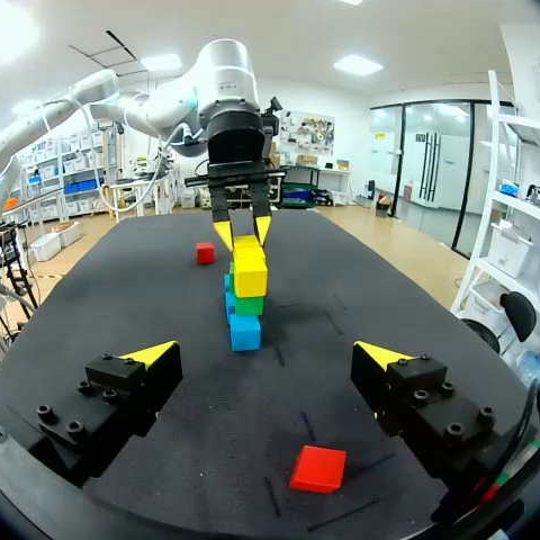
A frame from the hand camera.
(1) In a swap of the small red cube at [206, 250] and the slightly red cube at [314, 458], is the slightly red cube at [314, 458]'s trip across the image toward the left or right?
Solution: left
(2) If the small red cube at [206, 250] were pushed directly away from the slightly red cube at [314, 458], would it move to the left or right in the image?
Solution: left
(3) If the arm drove the camera straight at either of the slightly red cube at [314, 458] or the small red cube at [206, 250] at the same speed, which would leave more time to stop before impact?
Solution: the small red cube
(4) When painting this scene from back to front, would the small red cube at [206, 250] be painted before the yellow cube at [251, 270]?
Solution: yes
